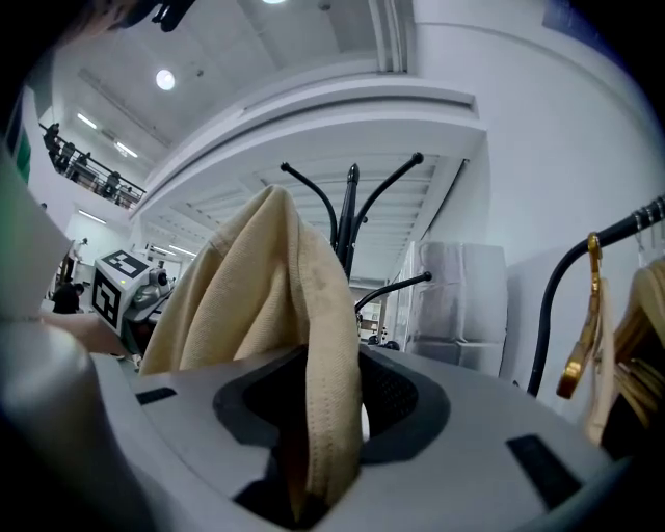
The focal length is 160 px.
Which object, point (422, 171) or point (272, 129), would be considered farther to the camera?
point (422, 171)

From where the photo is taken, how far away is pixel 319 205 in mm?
1963

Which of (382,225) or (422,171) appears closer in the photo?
(422,171)

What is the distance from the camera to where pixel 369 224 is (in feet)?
7.418

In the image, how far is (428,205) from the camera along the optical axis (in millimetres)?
1390

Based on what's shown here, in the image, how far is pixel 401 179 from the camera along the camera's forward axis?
1.307 metres

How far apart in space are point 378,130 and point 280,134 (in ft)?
2.061

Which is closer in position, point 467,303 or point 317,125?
point 467,303

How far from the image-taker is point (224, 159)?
99.0 cm

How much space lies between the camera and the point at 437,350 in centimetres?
40.3

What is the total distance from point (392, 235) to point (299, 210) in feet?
4.923

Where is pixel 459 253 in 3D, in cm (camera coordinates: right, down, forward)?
(43.5, -5.5, 45.0)

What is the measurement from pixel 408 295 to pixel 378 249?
2728mm

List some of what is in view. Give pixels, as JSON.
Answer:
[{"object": "garment", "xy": [270, 280]}]

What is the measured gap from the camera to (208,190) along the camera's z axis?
5.947ft

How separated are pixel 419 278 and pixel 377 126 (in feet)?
2.904

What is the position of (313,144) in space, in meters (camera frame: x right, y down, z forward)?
(-0.126, -0.807, 0.861)

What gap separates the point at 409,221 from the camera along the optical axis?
1965 millimetres
